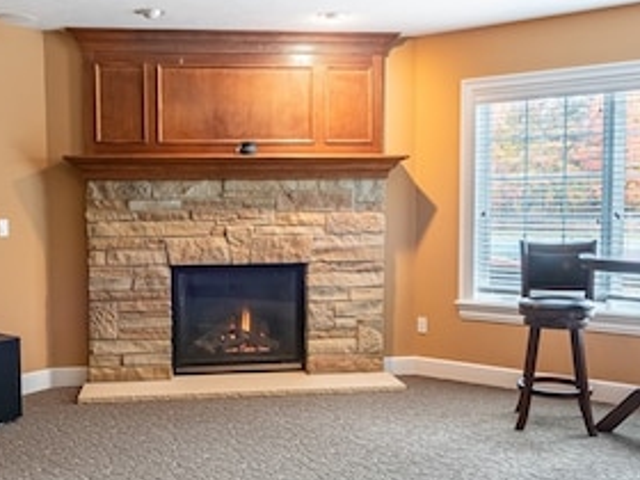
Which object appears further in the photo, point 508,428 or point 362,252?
point 362,252

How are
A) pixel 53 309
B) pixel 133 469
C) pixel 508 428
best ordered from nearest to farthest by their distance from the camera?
pixel 133 469, pixel 508 428, pixel 53 309

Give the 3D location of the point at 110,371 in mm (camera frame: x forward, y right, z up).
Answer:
(5007, -1478, -925)

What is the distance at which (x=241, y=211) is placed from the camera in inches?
204

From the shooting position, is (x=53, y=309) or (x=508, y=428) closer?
(x=508, y=428)

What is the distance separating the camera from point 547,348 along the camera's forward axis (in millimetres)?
5071

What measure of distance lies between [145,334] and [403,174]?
223cm

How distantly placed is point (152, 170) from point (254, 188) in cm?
74

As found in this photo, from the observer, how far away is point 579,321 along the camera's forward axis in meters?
4.12

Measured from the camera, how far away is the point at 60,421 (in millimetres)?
4240

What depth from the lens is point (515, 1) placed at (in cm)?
455

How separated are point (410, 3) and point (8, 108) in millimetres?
2685

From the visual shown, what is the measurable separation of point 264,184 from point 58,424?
2.14 meters

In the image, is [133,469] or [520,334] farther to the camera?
[520,334]

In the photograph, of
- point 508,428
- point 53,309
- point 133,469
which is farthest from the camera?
point 53,309

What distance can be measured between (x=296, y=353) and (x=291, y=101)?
6.05 feet

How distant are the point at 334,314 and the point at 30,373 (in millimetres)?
2191

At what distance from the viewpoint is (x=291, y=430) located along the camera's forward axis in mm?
4161

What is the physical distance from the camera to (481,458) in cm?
377

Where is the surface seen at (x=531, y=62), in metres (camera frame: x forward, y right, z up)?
(5.04, 1.39, 1.18)

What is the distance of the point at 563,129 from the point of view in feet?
16.5

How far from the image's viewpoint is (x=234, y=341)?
5374mm

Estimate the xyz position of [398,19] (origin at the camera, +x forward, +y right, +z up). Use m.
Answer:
(4.89, 0.50, 1.45)
